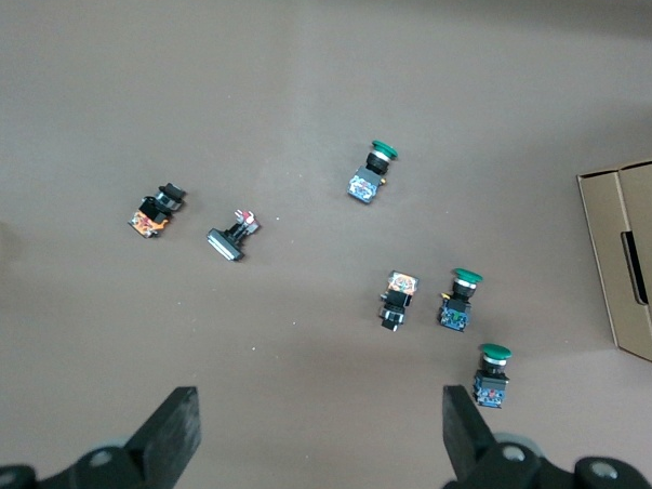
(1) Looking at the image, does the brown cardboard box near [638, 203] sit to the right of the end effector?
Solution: yes
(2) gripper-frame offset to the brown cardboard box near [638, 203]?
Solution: right 32.9 centimeters, then up 7.5 centimeters, then forward 29.5 centimeters
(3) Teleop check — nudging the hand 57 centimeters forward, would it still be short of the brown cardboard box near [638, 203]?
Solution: no
